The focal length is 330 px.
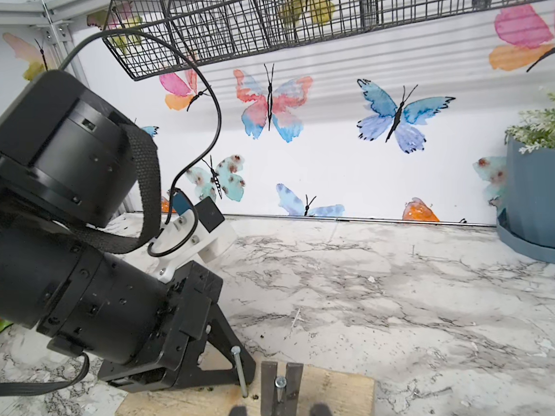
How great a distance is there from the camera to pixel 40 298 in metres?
0.157

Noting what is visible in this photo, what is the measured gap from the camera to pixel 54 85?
0.161 metres

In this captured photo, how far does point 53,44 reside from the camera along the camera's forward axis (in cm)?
66.5

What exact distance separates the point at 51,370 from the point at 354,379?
13.51 inches

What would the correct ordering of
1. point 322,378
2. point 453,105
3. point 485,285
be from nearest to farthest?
1. point 322,378
2. point 485,285
3. point 453,105

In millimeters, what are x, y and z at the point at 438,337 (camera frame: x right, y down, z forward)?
(162, 123, 323)

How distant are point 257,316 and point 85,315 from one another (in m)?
0.241

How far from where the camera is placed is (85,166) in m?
0.166

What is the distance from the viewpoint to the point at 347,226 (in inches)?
21.50

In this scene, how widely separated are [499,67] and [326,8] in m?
0.248

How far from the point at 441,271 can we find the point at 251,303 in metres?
0.243

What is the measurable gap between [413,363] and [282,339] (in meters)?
0.132

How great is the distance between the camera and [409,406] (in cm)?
26.5

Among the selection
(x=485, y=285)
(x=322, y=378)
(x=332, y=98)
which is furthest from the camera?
(x=332, y=98)

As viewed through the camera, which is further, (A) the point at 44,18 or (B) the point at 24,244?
(A) the point at 44,18

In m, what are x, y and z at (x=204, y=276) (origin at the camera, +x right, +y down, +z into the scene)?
(-0.050, 0.044, 0.218)

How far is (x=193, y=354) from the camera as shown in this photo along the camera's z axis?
197mm

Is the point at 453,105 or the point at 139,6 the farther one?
the point at 139,6

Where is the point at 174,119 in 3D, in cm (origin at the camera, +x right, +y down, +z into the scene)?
(-21.1, -16.5, 67.7)

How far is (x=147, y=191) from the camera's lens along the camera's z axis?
7.13 inches

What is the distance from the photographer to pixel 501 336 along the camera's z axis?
314 mm

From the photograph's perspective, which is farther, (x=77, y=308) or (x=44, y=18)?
(x=44, y=18)

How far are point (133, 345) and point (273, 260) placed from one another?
1.027 feet
